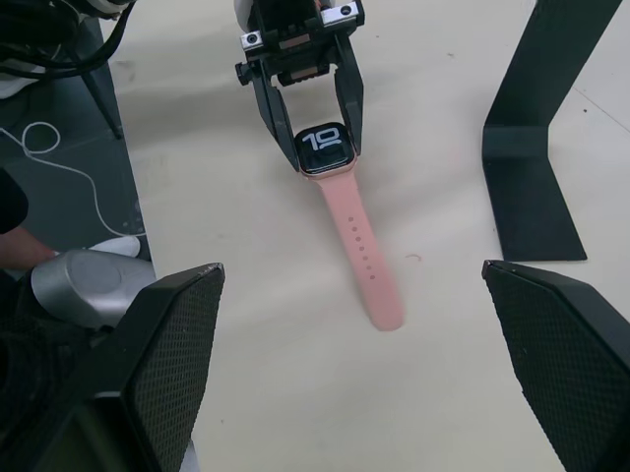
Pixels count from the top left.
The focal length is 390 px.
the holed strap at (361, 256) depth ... 10.3 inches.
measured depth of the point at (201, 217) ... 11.7 inches.
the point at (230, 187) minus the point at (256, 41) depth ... 3.2 inches.
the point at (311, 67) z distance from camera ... 10.3 inches.
